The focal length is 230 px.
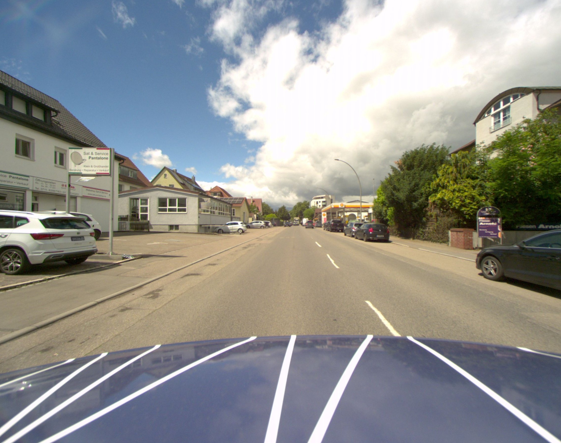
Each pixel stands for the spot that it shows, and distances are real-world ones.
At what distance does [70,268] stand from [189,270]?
3482 millimetres

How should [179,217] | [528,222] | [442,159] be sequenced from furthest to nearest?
[179,217], [442,159], [528,222]

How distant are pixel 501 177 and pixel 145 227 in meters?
27.6

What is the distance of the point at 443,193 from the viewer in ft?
43.6

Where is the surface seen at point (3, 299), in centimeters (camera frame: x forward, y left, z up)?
(502, 569, -161)

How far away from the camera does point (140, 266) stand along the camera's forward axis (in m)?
8.36

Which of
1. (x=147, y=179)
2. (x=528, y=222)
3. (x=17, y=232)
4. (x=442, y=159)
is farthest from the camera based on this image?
(x=147, y=179)

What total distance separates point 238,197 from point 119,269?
135 feet

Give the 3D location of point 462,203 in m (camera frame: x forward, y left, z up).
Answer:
(12.24, -10.37, 1.01)

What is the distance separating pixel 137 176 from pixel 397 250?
37270 millimetres

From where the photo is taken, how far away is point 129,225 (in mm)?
23183

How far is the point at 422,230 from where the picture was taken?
605 inches

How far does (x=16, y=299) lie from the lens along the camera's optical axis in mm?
5031

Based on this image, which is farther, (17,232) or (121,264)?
(121,264)

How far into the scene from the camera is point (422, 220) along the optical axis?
1554 cm

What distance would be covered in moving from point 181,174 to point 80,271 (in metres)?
49.8

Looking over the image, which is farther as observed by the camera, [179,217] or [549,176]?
[179,217]

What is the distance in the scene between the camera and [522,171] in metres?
9.61

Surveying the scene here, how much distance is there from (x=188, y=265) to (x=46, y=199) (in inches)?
585

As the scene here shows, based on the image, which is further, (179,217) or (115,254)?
(179,217)

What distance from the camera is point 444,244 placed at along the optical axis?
13.1 m

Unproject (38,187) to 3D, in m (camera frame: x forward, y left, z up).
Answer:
(15.12, 15.03, 2.10)

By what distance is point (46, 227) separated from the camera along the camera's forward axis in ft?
21.0
